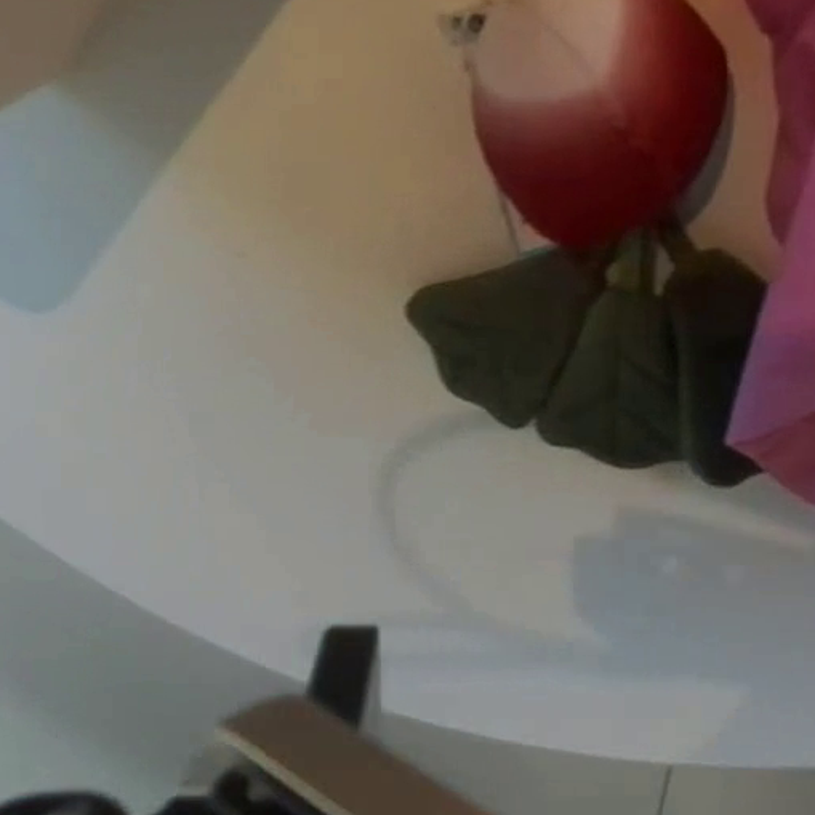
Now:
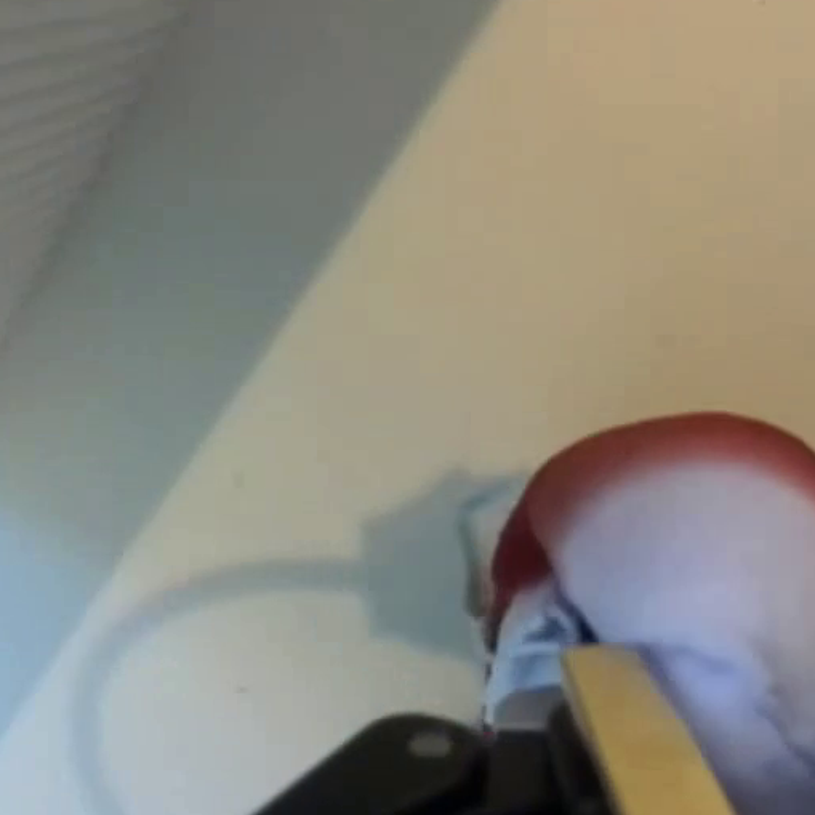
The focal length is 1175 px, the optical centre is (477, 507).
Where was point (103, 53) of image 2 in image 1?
out of view
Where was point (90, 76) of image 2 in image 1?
out of view
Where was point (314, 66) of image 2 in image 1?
out of view
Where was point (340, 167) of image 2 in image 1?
out of view
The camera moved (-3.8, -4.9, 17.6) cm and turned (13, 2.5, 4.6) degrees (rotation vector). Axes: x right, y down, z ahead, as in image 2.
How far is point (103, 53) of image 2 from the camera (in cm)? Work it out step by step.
Match in image 1: out of view, so can't triangulate
Depth ≈ 20.8 cm
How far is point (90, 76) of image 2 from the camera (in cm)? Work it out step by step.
Match in image 1: out of view, so can't triangulate
Depth ≈ 20.9 cm
